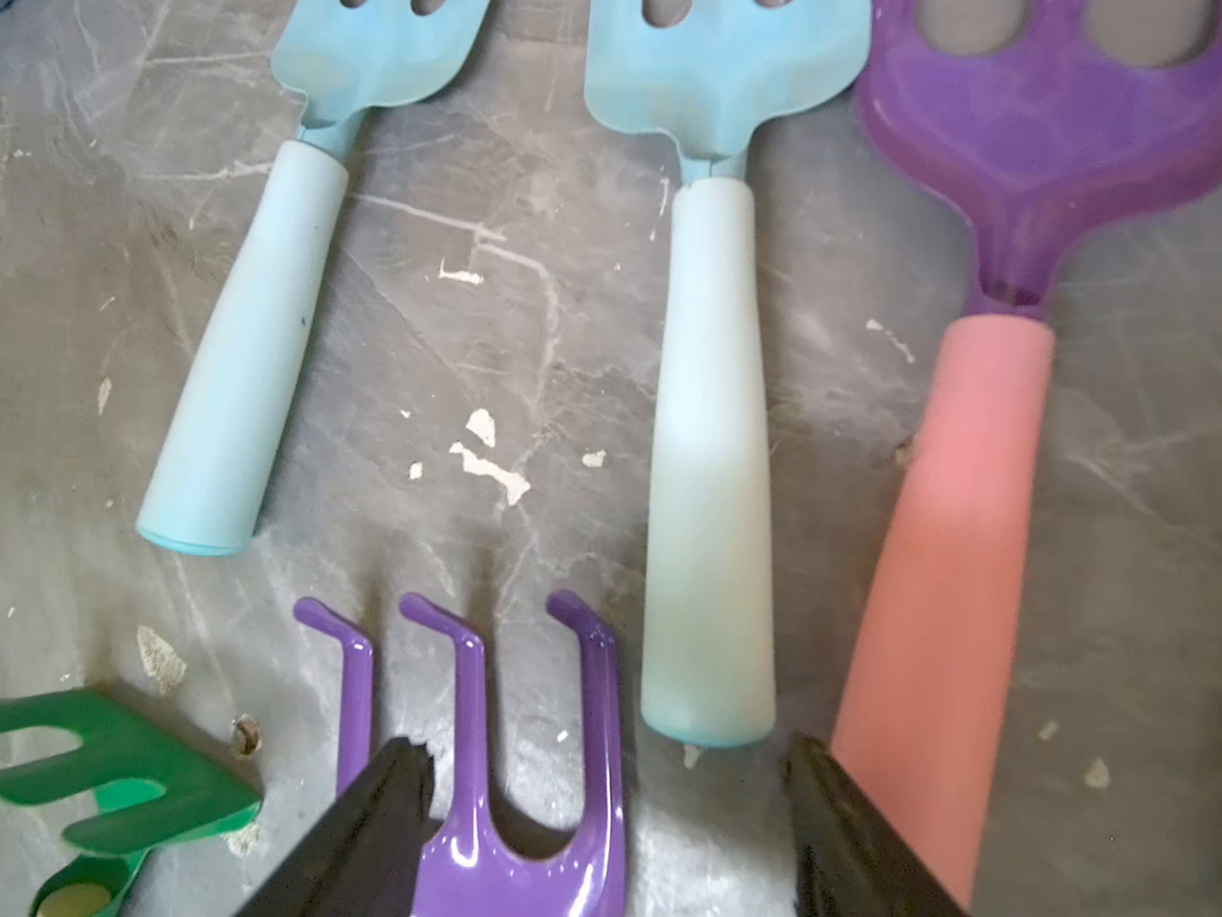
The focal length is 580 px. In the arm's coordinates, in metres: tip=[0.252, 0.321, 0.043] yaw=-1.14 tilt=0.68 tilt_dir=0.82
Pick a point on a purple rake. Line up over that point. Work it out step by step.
Purple rake: at (506, 886)
Going straight down, the gripper lands at: (639, 710)
Offset right in the picture: about -0.030 m
Offset up in the picture: about -0.036 m
Picture right, in the arm's axes = (cos(yaw), sin(yaw)) = (cos(-1.14), sin(-1.14)) = (0.418, -0.909)
Picture up, in the arm's axes = (-sin(yaw), cos(yaw)) = (0.909, 0.418)
Move = offset right * picture right + offset up * picture up = -0.030 * (0.418, -0.909) + (-0.036) * (0.909, 0.418) = (-0.045, 0.012) m
Goal = tip + move = (0.252, 0.321) + (-0.045, 0.012) = (0.207, 0.333) m
Length of the move = sqrt((-0.045)^2 + 0.012^2) = 0.047 m
Already lined up (within 0.02 m)? 0.047 >= 0.02, so no
